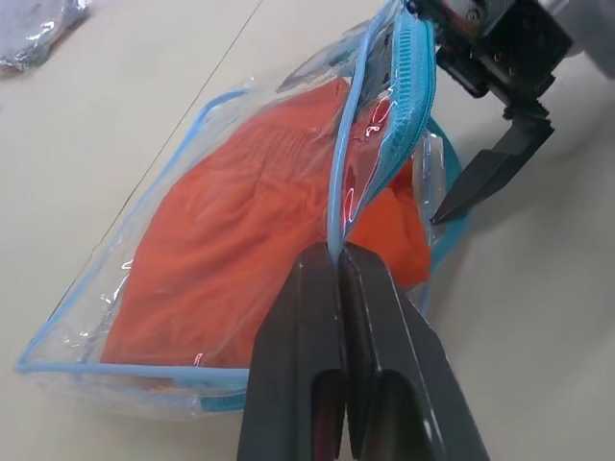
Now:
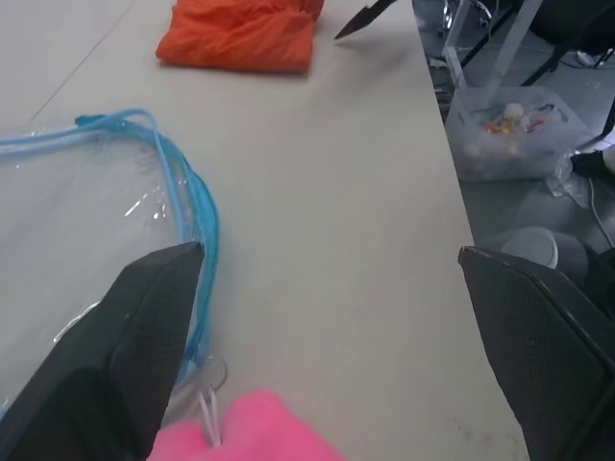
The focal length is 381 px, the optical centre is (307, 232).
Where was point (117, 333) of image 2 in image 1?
on the gripper
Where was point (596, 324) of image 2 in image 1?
on the gripper
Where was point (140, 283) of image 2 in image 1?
on the gripper
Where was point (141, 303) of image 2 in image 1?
on the gripper
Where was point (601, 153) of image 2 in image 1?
out of view
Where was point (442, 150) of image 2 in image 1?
out of view
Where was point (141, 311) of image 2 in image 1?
on the gripper
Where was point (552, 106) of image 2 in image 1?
out of view
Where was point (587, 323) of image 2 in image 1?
on the gripper
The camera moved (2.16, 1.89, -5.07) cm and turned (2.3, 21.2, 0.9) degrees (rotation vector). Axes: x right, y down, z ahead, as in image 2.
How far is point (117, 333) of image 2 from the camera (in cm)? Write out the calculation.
Same point in image 1: it moves with the camera, so can't triangulate
Depth ~ 6.0 cm
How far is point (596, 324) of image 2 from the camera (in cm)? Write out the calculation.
Same point in image 1: it moves with the camera, so can't triangulate
Depth ~ 6.2 cm
